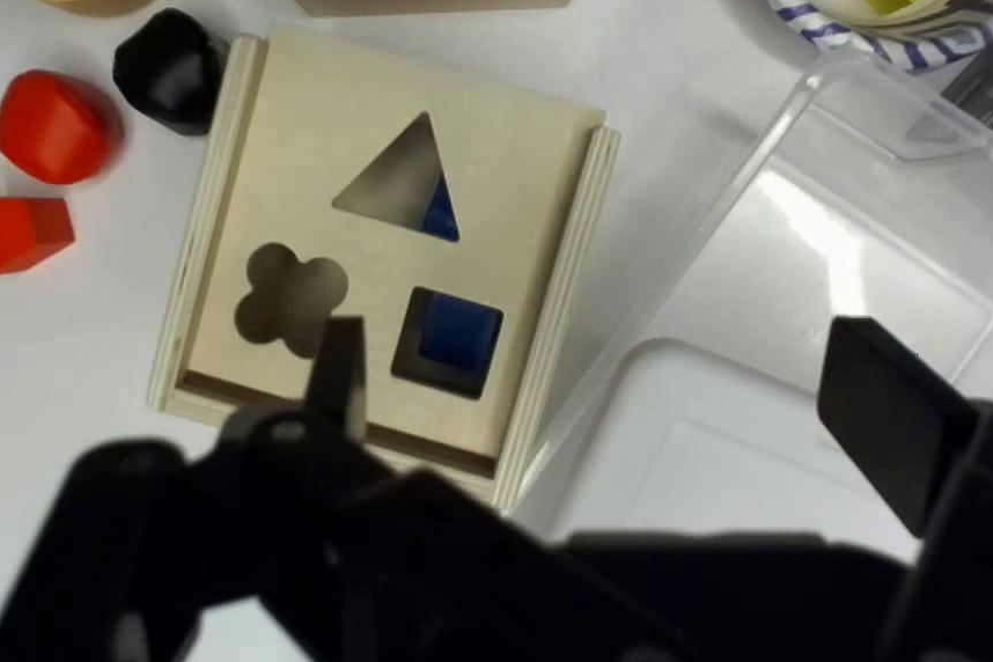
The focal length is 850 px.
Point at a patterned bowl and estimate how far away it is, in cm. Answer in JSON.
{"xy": [912, 39], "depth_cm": 39.0}
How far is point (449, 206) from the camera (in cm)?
30.8
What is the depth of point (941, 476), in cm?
12.4
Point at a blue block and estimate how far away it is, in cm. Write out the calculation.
Location: (461, 332)
Endpoints: (423, 322), (493, 346)
Span in the image = sqrt((493 - 423)**2 + (346 - 322)**2) = 74 px
Real span ~ 2.7 cm
Depth = focal length * real span / span in the image = 850 * 2.7 / 74 = 31.0 cm
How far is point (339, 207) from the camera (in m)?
0.309
